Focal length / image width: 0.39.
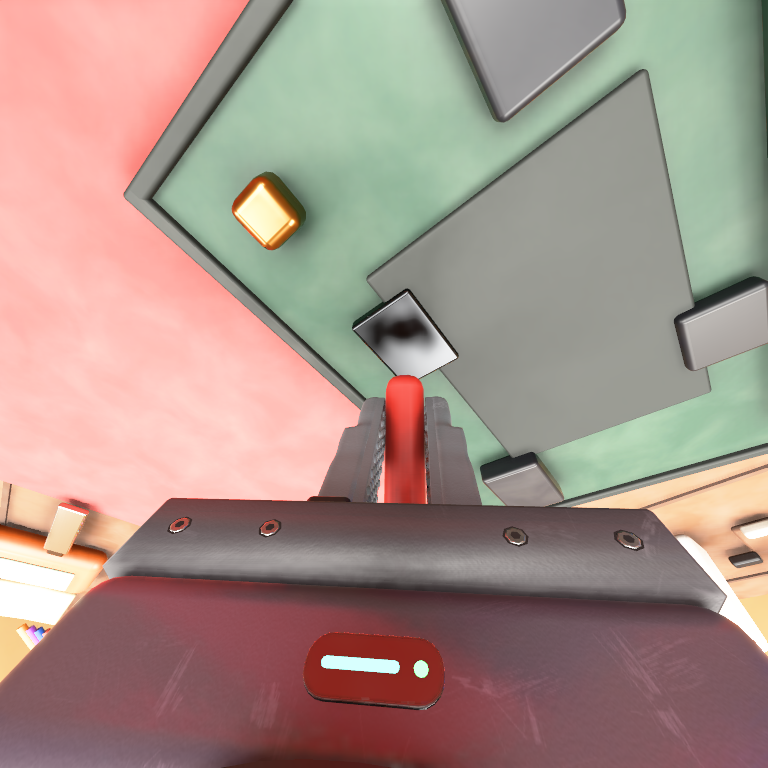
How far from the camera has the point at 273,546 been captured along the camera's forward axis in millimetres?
65

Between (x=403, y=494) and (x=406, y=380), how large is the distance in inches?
1.97

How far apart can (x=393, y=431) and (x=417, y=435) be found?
11 millimetres

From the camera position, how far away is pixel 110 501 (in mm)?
339

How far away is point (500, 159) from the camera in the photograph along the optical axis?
5.01 inches

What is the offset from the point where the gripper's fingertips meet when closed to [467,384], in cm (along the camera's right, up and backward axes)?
(3.9, 1.5, -3.2)

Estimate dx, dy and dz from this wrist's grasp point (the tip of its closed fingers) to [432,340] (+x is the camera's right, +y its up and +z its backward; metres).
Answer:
(0.015, 0.038, -0.010)

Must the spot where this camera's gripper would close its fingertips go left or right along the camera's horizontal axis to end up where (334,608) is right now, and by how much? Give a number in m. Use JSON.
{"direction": "left", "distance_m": 0.019}

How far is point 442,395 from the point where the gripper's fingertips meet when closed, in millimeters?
53

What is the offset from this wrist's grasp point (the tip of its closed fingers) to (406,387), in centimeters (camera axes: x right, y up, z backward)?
(-0.1, 1.4, 1.3)

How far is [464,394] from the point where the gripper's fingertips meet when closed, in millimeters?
54

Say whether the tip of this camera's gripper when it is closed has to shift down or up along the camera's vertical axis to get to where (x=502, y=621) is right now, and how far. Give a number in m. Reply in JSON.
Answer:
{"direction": "down", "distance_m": 0.021}

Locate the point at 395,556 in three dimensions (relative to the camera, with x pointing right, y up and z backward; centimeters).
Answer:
(0.2, -3.3, -6.2)

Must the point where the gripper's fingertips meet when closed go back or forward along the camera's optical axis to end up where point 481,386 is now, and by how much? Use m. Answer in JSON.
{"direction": "forward", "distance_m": 0.033}

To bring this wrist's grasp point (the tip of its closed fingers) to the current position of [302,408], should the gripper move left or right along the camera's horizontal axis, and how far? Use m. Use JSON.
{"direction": "left", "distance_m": 0.070}

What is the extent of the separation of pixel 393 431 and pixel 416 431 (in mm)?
10

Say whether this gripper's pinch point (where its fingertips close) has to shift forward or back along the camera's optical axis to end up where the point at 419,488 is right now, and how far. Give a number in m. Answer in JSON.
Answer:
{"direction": "back", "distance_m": 0.026}

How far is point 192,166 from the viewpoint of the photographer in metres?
0.134

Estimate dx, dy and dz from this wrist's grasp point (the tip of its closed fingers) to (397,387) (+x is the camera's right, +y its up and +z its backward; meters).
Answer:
(-0.005, 0.014, 0.012)

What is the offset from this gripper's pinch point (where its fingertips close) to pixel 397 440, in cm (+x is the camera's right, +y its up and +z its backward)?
(-0.5, -0.9, 2.0)
